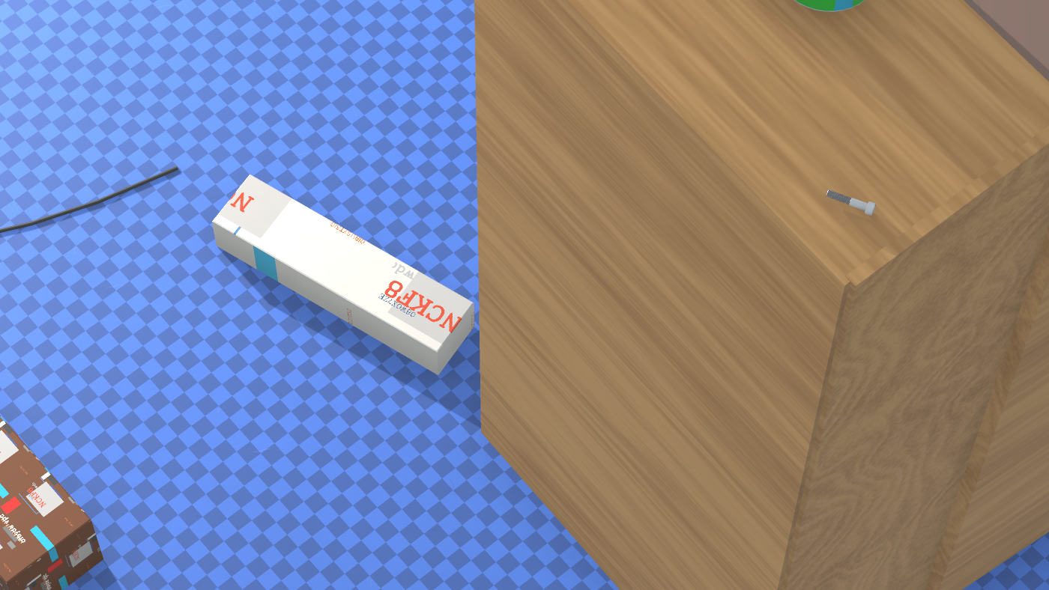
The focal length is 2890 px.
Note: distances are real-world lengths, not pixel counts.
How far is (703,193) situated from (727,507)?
306 mm

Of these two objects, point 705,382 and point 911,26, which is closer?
point 911,26

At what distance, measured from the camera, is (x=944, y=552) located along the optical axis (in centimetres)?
189.5

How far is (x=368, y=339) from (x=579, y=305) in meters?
0.39

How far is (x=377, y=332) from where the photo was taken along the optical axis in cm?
205.7

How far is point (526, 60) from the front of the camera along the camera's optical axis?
154.2 cm

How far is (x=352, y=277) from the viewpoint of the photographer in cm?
205.0

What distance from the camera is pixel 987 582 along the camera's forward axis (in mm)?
1984

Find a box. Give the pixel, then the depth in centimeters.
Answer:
(344, 274), 205.1 centimeters

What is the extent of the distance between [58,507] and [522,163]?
0.48 metres

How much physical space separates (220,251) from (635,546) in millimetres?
410

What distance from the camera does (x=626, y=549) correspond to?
1.91 meters

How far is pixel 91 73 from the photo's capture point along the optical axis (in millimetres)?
2173

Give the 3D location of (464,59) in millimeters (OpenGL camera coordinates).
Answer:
(-45, 178, -2180)

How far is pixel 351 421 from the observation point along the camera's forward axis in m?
2.04

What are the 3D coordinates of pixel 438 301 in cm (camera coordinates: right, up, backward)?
(-6.1, -0.4, -204.1)

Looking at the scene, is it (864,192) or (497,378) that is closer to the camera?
(864,192)

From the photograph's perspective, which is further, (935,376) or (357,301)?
(357,301)
